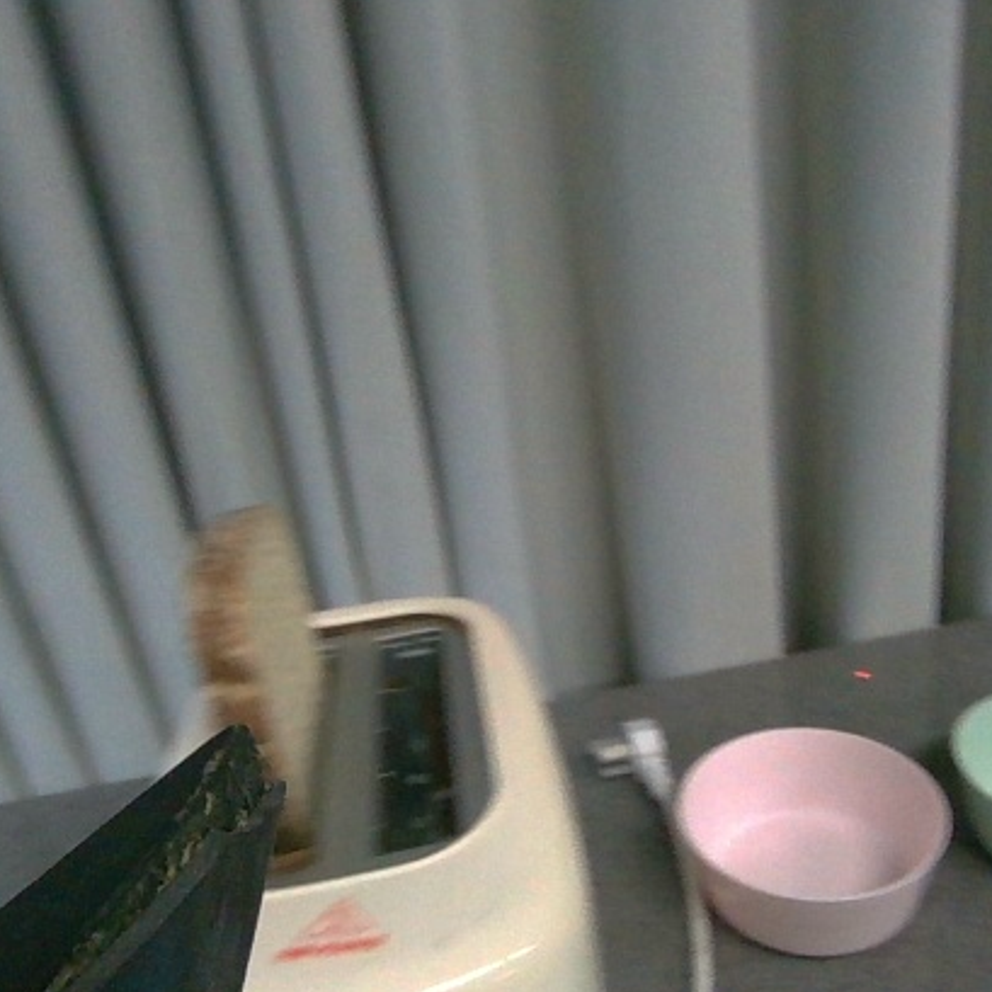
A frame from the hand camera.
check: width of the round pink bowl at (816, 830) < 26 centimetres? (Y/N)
Y

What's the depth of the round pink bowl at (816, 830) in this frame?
It's 469 millimetres away.

